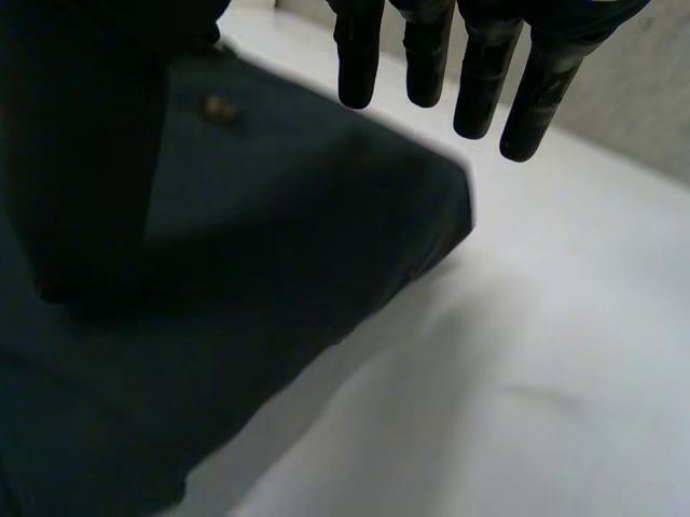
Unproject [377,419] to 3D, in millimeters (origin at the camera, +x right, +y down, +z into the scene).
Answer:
(14, 64, 164)

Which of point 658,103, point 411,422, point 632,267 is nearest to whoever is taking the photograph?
point 411,422

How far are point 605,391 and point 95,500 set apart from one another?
0.214m

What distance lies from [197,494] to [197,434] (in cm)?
1.7

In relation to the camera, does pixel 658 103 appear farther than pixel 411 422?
Yes

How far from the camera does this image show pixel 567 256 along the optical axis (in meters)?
0.300

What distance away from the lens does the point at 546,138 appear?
1.794ft

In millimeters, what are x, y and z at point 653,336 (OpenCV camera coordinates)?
(185, 48, 248)

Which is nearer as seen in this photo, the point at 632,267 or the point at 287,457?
the point at 287,457

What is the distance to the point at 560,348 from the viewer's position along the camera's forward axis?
0.222 metres

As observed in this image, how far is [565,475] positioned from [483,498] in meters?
0.039

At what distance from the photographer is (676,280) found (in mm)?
311

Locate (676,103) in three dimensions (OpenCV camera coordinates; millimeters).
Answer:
(411, -186, 516)

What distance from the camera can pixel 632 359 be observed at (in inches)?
8.97

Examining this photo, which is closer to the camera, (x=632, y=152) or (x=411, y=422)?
(x=411, y=422)

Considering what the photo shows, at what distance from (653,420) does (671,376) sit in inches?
1.68

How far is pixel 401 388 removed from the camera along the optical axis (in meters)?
0.179

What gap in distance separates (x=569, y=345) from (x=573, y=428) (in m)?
0.055

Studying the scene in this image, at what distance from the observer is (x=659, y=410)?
0.661 feet

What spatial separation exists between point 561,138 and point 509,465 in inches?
20.75

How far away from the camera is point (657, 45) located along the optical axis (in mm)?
511

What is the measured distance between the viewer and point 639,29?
517mm

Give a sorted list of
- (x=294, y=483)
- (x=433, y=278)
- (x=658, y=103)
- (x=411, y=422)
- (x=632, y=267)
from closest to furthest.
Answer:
1. (x=294, y=483)
2. (x=411, y=422)
3. (x=433, y=278)
4. (x=632, y=267)
5. (x=658, y=103)
